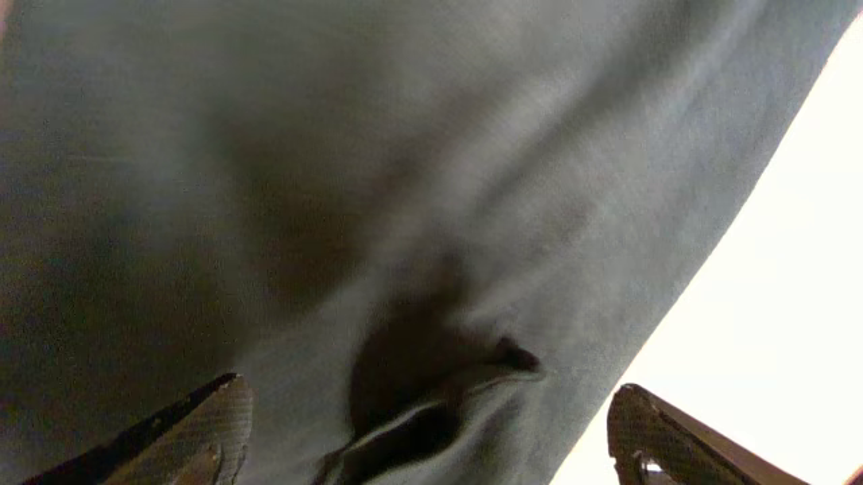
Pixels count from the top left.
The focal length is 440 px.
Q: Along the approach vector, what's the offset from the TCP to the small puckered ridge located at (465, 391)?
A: Looks like 4.8 cm.
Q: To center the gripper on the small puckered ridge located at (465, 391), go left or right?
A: Right.
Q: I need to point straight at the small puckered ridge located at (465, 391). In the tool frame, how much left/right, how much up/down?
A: Move the gripper 1.3 cm right and 4.5 cm down.
